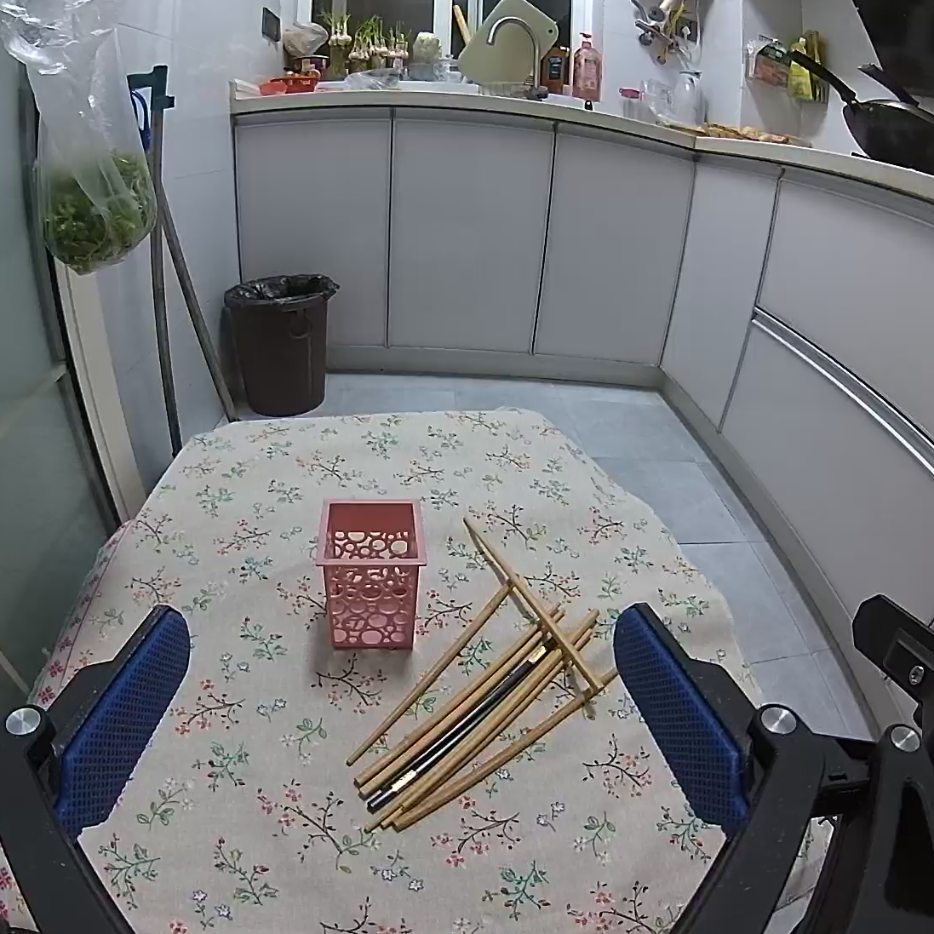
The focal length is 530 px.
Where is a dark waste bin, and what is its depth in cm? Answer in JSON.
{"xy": [278, 318], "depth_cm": 113.3}
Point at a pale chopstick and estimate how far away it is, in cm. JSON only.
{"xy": [478, 622], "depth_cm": 44.4}
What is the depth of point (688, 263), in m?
1.22
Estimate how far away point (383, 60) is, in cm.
143.3
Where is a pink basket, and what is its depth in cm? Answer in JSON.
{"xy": [378, 595], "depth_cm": 38.5}
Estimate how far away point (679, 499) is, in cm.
104.9
